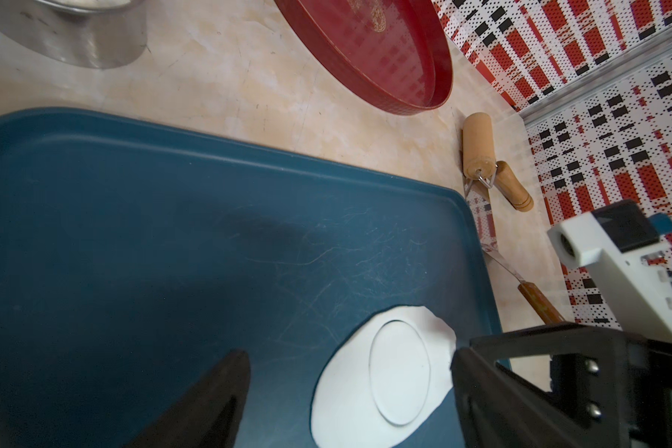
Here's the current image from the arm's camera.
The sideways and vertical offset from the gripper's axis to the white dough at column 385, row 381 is 3 cm to the right and 9 cm down.
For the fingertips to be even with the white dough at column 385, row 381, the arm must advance 5 cm.
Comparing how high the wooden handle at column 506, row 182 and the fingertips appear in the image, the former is higher.
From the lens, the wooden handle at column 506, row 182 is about 39 cm away.
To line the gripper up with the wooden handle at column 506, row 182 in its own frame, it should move 25 cm to the right and 4 cm down.
